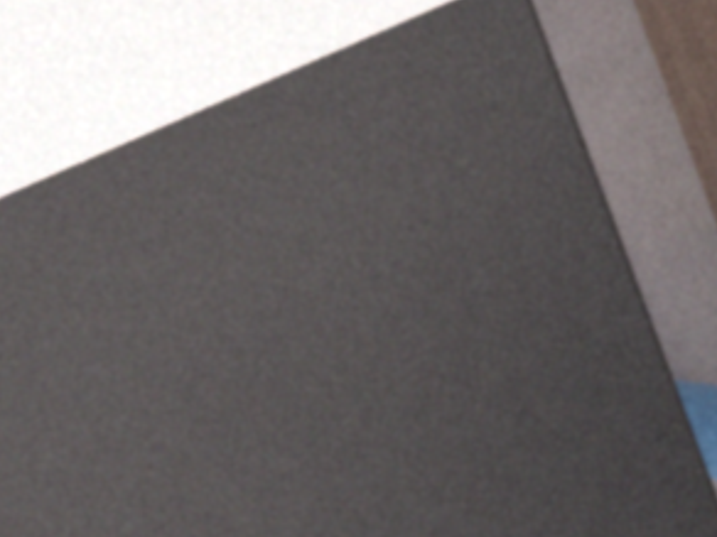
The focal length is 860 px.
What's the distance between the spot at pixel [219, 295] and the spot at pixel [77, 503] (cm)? About 6.1 centimeters apart.
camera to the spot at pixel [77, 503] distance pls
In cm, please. It's 20.2 centimeters away.
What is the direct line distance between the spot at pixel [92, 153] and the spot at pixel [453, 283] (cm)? It's about 9.1 centimeters.
